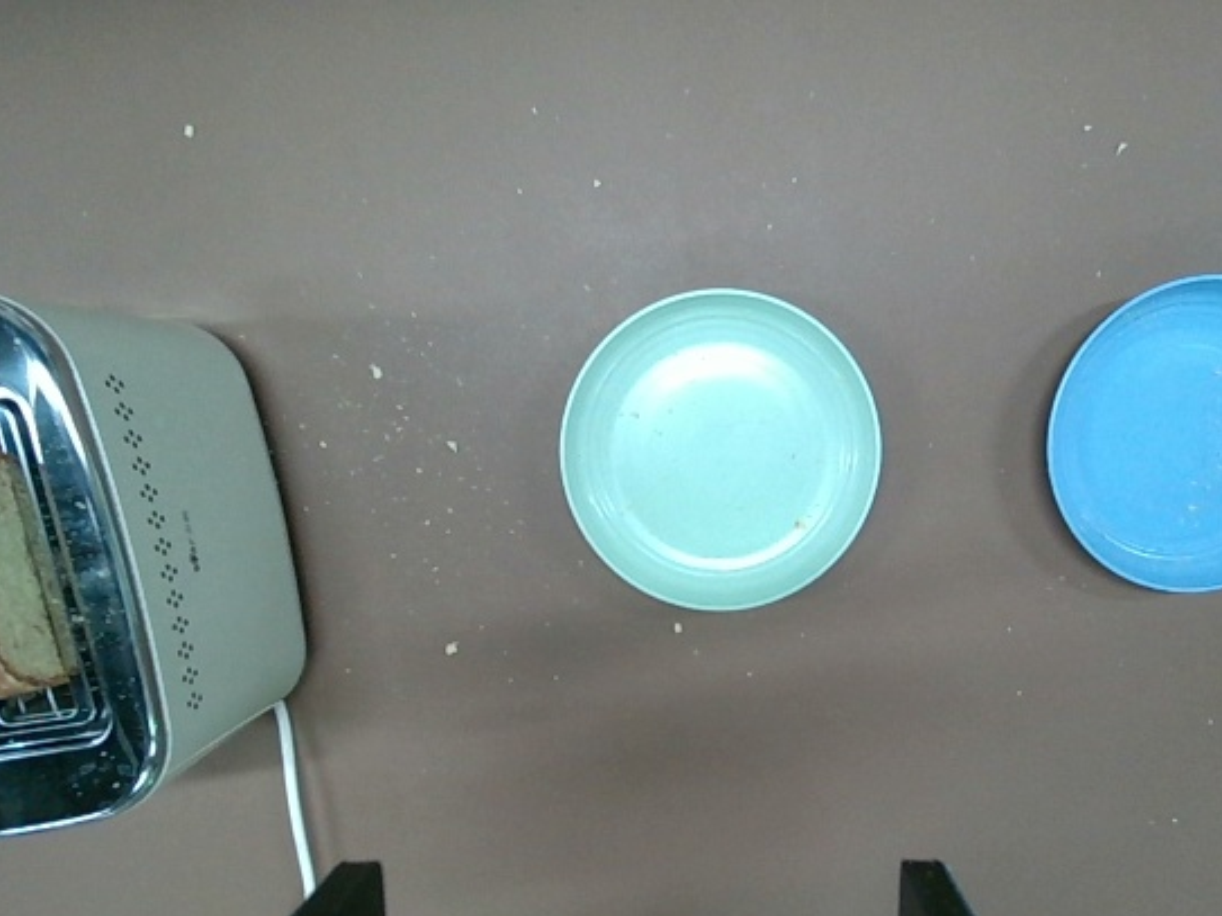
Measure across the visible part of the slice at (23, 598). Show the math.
Real span: about 9.2 cm
Opposite edges: (23, 480), (23, 692)
Span in the image = 692 - 480 = 212 px
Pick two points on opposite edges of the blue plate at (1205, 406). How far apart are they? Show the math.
Real span: about 19.6 cm
Opposite edges: (1203, 277), (1203, 590)
Span in the image = 590 - 277 = 313 px
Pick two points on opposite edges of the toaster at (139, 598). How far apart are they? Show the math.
Real span: about 24.3 cm
Opposite edges: (139, 320), (139, 800)
Span in the image = 800 - 320 = 480 px
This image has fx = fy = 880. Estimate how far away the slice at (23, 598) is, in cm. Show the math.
Depth = focal length * real span / span in the image = 880 * 9.2 / 212 = 38.2 cm
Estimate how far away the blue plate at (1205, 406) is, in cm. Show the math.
Depth = focal length * real span / span in the image = 880 * 19.6 / 313 = 55.1 cm
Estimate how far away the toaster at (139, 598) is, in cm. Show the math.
Depth = focal length * real span / span in the image = 880 * 24.3 / 480 = 44.5 cm
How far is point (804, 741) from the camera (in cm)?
59.4
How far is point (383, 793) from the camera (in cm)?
59.6
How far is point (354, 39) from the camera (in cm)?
51.7
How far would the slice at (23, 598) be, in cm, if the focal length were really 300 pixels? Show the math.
Depth = focal length * real span / span in the image = 300 * 9.2 / 212 = 13.0 cm
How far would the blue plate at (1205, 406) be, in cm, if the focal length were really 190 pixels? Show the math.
Depth = focal length * real span / span in the image = 190 * 19.6 / 313 = 11.9 cm
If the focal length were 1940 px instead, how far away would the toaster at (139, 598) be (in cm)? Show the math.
Depth = focal length * real span / span in the image = 1940 * 24.3 / 480 = 98.2 cm
